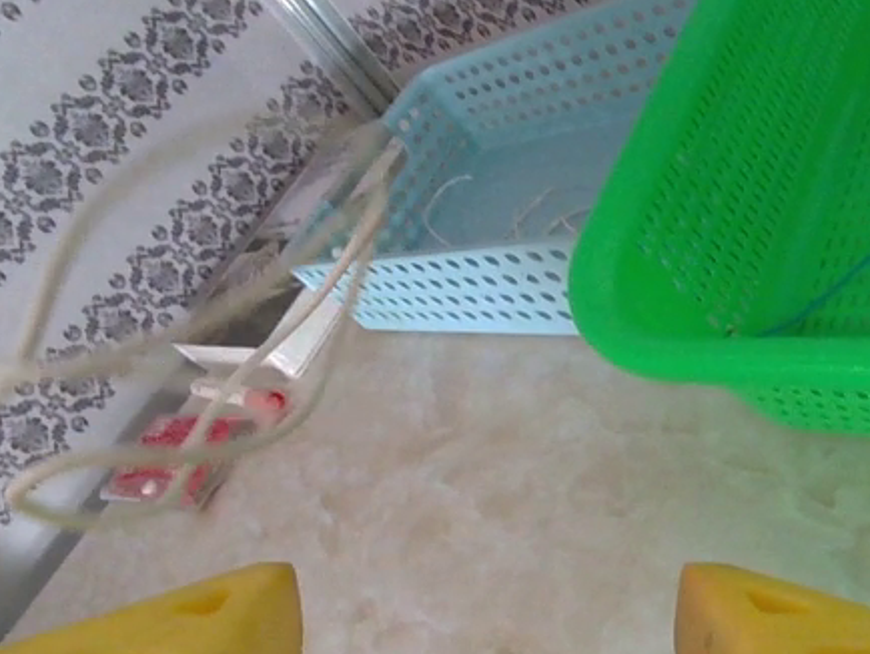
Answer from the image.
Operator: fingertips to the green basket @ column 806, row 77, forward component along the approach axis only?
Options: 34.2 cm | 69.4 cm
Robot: 34.2 cm
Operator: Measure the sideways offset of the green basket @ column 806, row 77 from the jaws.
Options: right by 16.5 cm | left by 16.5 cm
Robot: right by 16.5 cm
